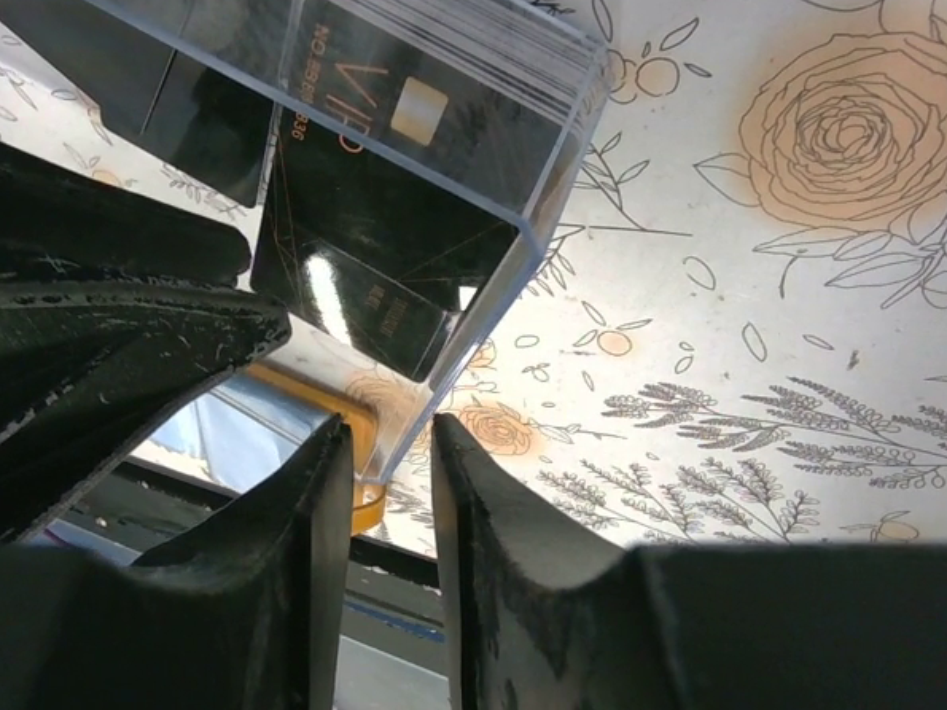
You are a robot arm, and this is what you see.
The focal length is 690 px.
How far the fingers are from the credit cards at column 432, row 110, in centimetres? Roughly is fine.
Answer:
Around 7 cm to the credit cards at column 432, row 110.
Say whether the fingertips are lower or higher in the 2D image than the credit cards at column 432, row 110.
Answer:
The fingertips are lower in the 2D image.
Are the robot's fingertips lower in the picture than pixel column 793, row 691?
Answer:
No.
